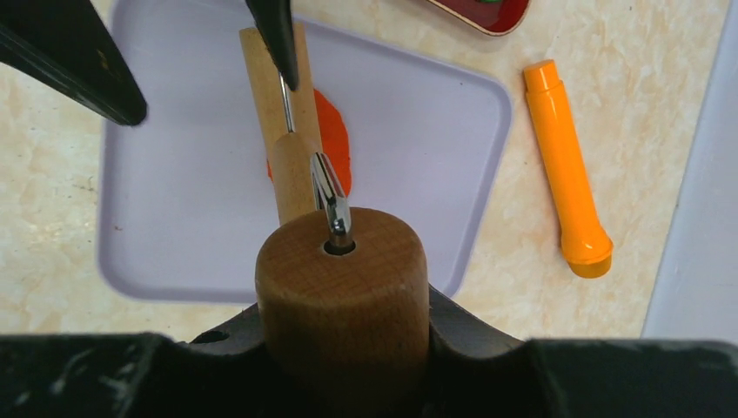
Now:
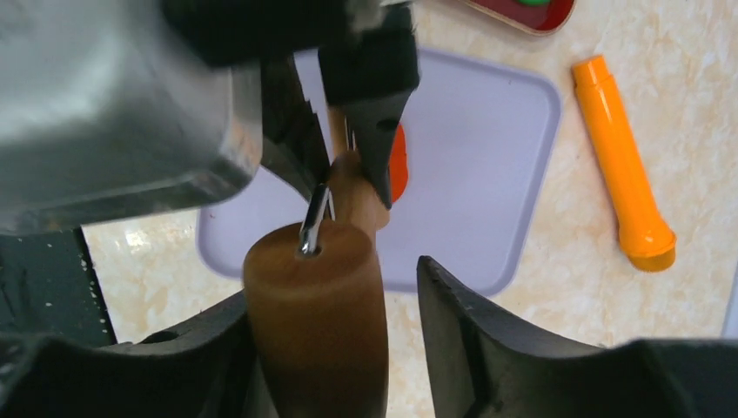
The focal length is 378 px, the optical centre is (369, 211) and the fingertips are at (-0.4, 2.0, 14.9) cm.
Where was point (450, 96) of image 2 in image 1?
[398, 94]
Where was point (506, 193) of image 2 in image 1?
[454, 200]
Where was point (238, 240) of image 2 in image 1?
[153, 255]
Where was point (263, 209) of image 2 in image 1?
[182, 216]
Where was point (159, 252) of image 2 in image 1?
[47, 272]
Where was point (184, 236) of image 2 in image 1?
[81, 252]
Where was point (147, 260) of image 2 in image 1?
[30, 283]
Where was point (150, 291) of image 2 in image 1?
[37, 318]
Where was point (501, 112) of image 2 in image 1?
[452, 115]
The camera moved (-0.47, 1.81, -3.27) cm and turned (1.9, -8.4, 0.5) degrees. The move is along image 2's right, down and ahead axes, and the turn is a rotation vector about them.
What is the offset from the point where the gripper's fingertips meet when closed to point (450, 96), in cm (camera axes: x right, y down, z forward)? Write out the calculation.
Same point in image 1: (398, 94)
Lens distortion: small
Corrected for the turn = (398, 94) rotated by (-1.9, 8.4, -0.5) degrees = (453, 105)
Disparity in y = 105 − 96 = 9 px, too small to triangulate
Estimated depth ≈ 33.5 cm
Right of the camera = (x − centre x) × depth ÷ focal length = (450 − 369) × 33.5 ÷ 378 = 7.2 cm
Down from the camera = (y − centre y) × depth ÷ focal length = (96 − 211) × 33.5 ÷ 378 = -10.2 cm
Offset = (right, down, depth) − fingertips = (7.2, -10.2, 33.5) − (-0.4, 2.0, 14.9) = (7.6, -12.2, 18.6) cm
If I closed now, would that point be between the fingertips? no
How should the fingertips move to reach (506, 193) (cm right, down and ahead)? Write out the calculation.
Same point in image 1: (454, 200)
Lens distortion: small
Corrected for the turn = (454, 200) rotated by (-1.9, 8.4, -0.5) degrees = (515, 211)
Disparity in y = 211 − 193 = 18 px
Pixels from centre = 211 − 211 = 0 px
Depth = (focal length × move down − pixels from centre × move ahead) ÷ disparity = (378 × 1.81 − 0 × (-3.27)) ÷ 18 = (684.18 − 0) ÷ 18 = 684.18 ÷ 18 = 38.0 cm
Right of the camera = (x − centre x) × depth ÷ focal length = (506 − 369) × 38.0 ÷ 378 = 13.8 cm
Down from the camera = (y − centre y) × depth ÷ focal length = (193 − 211) × 38.0 ÷ 378 = -1.8 cm
Offset = (right, down, depth) − fingertips = (13.8, -1.8, 38.0) − (-0.4, 2.0, 14.9) = (14.2, -3.8, 23.1) cm
If I closed now, would that point be between the fingertips? no
